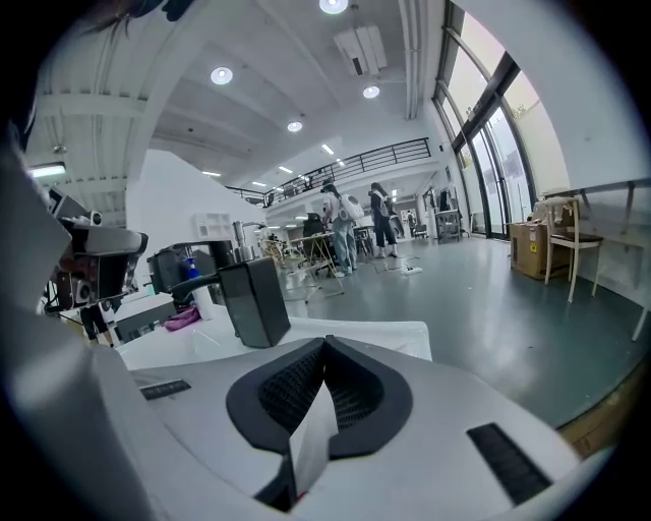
Depth of the spot at column 414, row 145 minus depth of the spot at column 215, row 321 (m)? Round it. Number only.
3.9
Check if the spot at column 444, row 233 is closer to camera than the spot at column 286, row 157.
yes
Need the closer of the spot at column 459, row 207 and the spot at column 390, row 124 to the camera.
spot at column 459, row 207
Distance between the spot at column 215, row 321 and the spot at column 308, row 280 please
In m, please. Round it. Number only.
2.3
I'm wondering how far the spot at column 286, row 157 is from the spot at column 414, row 145. In m, please. Round it. Number only.
5.2
